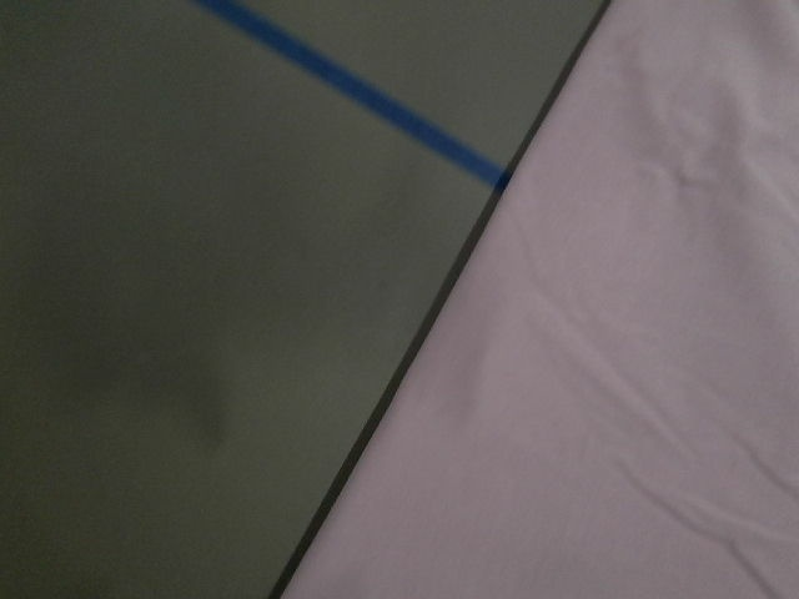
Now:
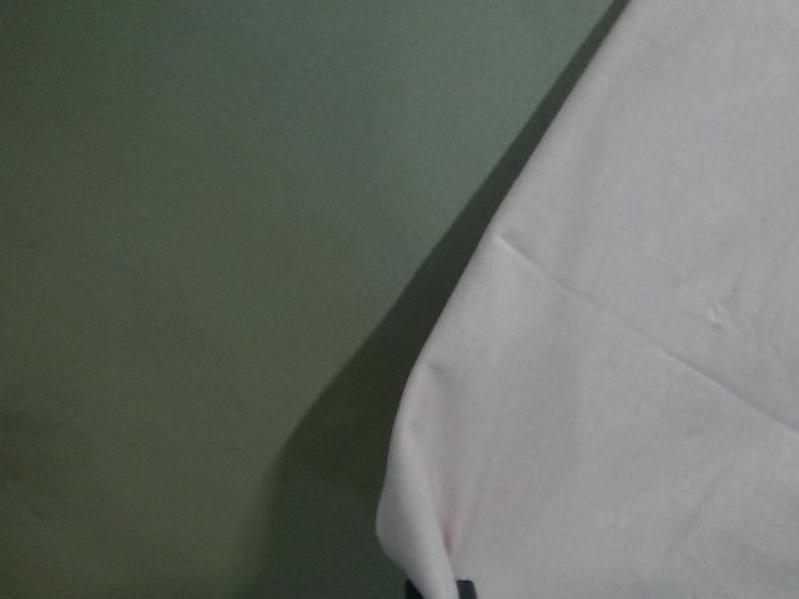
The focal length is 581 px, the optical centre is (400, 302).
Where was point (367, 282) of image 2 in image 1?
out of view
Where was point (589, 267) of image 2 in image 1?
out of view
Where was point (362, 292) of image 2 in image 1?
out of view
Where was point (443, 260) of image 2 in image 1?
out of view
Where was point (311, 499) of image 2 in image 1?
out of view
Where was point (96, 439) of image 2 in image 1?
out of view
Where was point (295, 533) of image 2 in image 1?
out of view
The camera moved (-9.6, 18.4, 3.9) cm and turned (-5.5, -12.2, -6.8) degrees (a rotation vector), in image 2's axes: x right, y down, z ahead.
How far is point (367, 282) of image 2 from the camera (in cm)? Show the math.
Match in image 1: out of view, so can't triangulate
Depth: about 18.9 cm
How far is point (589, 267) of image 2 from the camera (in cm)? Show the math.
Match in image 1: out of view, so can't triangulate
Depth: about 18.9 cm
